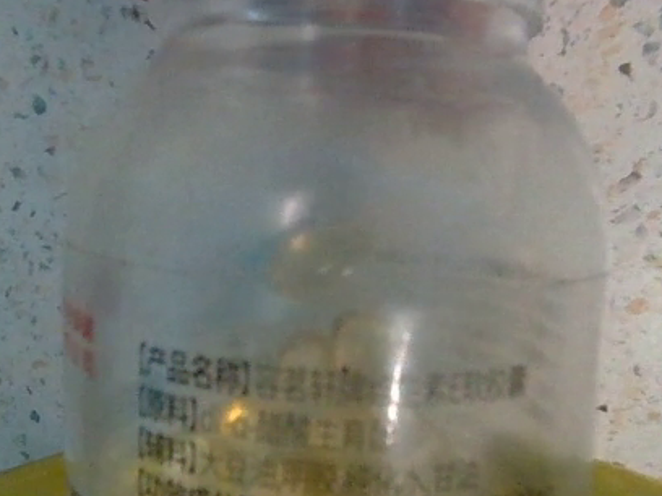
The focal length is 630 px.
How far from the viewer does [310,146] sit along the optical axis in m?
0.047

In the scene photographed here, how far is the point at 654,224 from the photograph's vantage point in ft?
0.332

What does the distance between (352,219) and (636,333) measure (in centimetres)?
8.1

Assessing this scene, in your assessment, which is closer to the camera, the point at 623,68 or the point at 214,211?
the point at 214,211

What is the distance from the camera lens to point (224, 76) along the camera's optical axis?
0.051 meters

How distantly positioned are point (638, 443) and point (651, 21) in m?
0.072

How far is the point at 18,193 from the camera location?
0.127 metres

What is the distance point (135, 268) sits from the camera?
4.8 centimetres

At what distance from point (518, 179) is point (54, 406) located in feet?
0.423

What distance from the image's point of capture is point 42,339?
0.455ft

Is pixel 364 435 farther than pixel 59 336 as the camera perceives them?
No

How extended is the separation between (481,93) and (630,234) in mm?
62

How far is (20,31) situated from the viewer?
114 mm

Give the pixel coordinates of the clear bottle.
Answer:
(343, 177)

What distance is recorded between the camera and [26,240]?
13.0 cm

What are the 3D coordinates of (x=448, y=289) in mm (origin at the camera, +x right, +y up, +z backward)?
(9, -3, -48)

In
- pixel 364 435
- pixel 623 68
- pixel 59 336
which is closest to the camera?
pixel 364 435

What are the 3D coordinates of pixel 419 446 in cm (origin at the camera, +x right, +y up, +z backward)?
(0.6, -1.4, -4.6)
